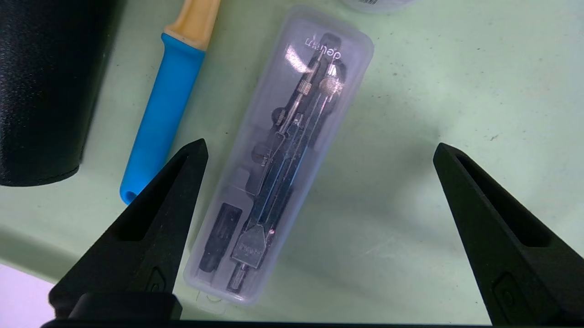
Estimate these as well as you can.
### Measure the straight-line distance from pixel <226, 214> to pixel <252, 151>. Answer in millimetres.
31 millimetres

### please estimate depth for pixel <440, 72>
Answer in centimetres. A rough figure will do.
13 centimetres

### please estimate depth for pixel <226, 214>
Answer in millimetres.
134 millimetres

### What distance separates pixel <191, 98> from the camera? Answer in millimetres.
128 millimetres

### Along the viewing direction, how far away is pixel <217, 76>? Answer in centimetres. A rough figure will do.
13 centimetres

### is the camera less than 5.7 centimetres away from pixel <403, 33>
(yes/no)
No

